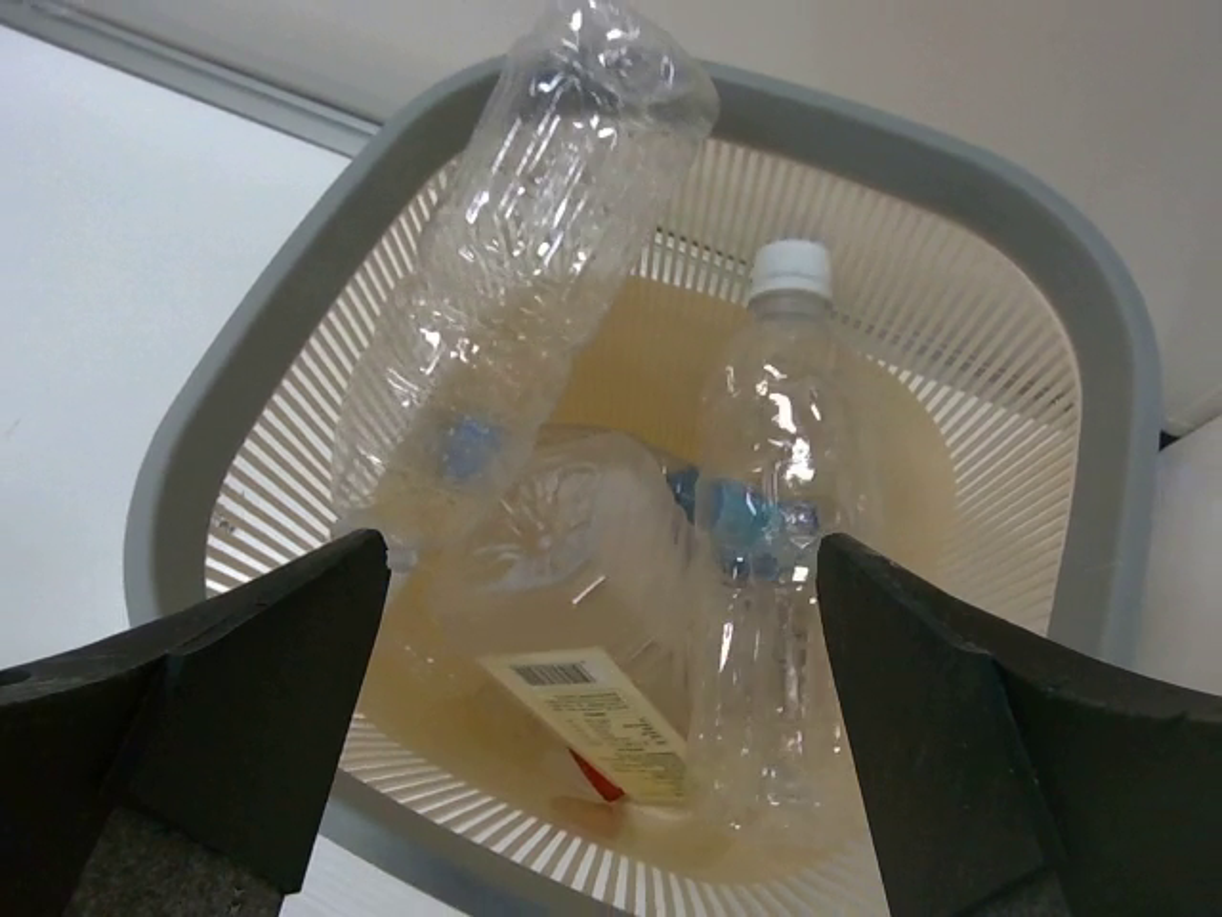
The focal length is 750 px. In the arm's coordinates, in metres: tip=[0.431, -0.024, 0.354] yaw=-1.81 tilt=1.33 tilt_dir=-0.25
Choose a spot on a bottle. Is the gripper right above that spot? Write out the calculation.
Bottle: at (600, 113)
Where the gripper would land: (598, 650)
Error right in the image ≈ -0.003 m
Error up in the image ≈ 0.165 m
Image right, in the arm's axes = (cos(yaw), sin(yaw)) = (cos(-1.81), sin(-1.81)) = (-0.237, -0.972)
Image up, in the arm's axes = (-sin(yaw), cos(yaw)) = (0.972, -0.237)
Move = error right * image right + error up * image up = -0.003 * (-0.237, -0.972) + 0.165 * (0.972, -0.237) = (0.161, -0.036) m
New position = tip + move = (0.431, -0.024) + (0.161, -0.036) = (0.592, -0.060) m
Distance to move = sqrt(0.161^2 + (-0.036)^2) = 0.165 m
Lined up (within 0.02 m)? 0.165 >= 0.02, so no
